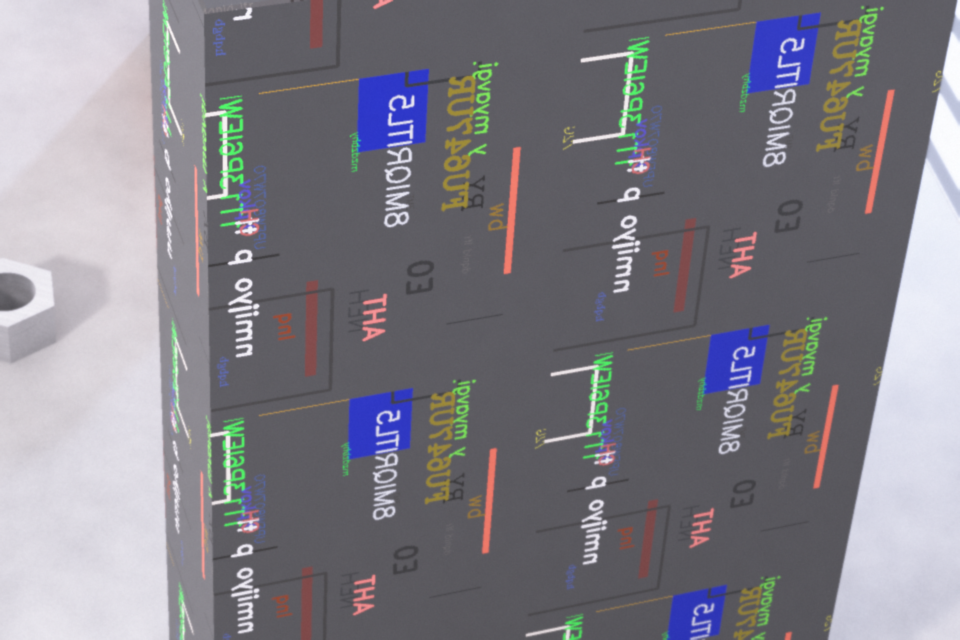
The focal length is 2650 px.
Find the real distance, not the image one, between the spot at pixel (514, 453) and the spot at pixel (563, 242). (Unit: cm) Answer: 6.9cm
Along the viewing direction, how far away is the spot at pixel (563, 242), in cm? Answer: 64.8cm
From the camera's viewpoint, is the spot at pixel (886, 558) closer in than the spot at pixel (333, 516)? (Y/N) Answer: N
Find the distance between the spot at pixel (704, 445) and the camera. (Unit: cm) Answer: 71.2cm
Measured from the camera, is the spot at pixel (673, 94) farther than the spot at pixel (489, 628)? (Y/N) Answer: N
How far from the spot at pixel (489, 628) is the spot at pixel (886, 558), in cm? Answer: 18.0cm
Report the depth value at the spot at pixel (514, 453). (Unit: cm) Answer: 69.0cm
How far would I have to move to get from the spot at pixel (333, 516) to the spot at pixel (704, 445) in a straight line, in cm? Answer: 10.3cm
